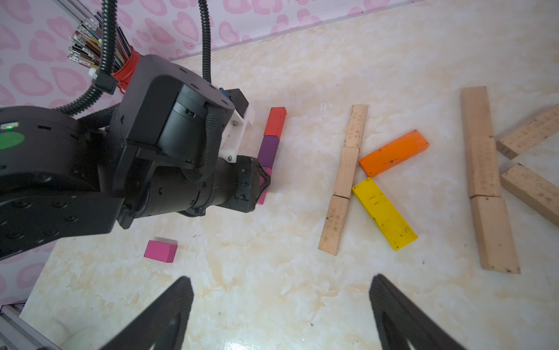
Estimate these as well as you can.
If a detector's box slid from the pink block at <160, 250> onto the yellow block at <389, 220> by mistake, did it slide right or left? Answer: right
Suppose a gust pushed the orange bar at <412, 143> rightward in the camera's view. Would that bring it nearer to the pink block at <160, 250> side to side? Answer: no
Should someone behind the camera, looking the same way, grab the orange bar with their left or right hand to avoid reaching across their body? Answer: right
